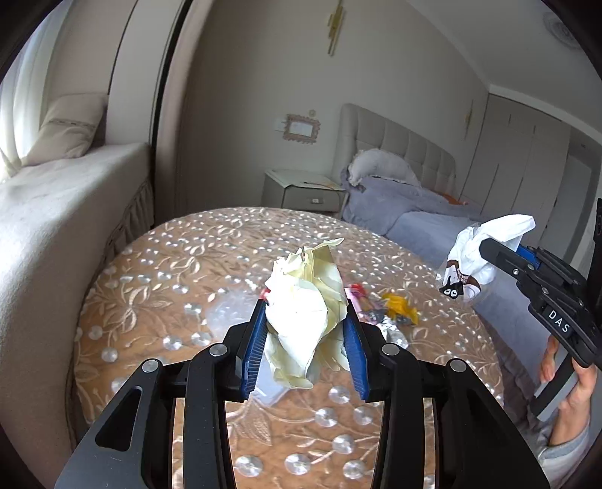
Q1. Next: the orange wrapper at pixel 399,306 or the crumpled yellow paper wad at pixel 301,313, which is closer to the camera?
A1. the crumpled yellow paper wad

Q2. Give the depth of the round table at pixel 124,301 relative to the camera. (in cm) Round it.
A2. 26 centimeters

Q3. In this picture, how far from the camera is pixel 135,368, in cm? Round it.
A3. 19 centimeters

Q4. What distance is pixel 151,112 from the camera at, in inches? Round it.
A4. 29 inches

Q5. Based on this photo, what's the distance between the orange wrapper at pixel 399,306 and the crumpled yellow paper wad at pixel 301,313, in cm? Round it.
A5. 31 centimeters

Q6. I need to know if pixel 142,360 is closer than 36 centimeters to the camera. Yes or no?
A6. yes

